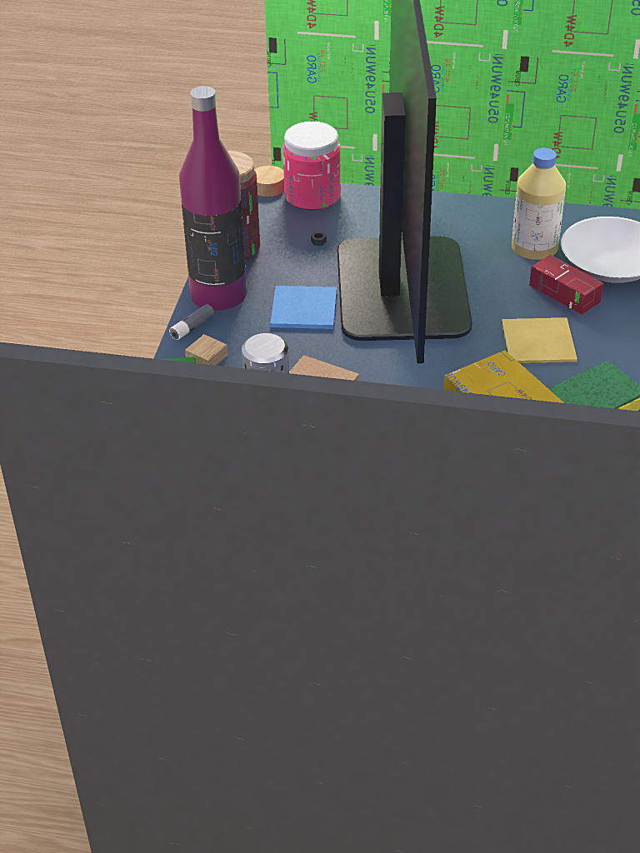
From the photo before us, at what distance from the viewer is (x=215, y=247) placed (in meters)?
1.777

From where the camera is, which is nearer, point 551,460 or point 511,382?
point 551,460

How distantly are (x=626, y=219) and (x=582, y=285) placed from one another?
170mm

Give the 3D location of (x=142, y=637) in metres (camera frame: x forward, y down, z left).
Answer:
(1.461, 0.222, 0.187)

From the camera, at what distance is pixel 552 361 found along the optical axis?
5.759 ft

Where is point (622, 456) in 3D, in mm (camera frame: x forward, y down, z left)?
(1169, 25, -255)

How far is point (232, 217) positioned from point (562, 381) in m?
0.463

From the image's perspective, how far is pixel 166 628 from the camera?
4.733ft

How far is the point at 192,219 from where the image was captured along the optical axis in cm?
175.7

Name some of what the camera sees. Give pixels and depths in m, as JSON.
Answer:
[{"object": "box", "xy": [566, 284], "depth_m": 1.823}, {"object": "cylinder", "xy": [270, 181], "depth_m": 2.036}]

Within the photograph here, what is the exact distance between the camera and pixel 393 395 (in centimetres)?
117.9

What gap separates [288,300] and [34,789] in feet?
2.629

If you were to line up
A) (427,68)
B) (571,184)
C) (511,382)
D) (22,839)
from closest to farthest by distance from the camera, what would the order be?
(427,68), (511,382), (22,839), (571,184)

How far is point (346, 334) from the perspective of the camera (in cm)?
179.6

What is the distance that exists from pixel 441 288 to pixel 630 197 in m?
0.646

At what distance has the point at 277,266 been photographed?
6.290 ft

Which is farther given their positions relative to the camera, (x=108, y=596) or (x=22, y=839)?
(x=22, y=839)

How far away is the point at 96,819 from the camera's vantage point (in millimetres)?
1728
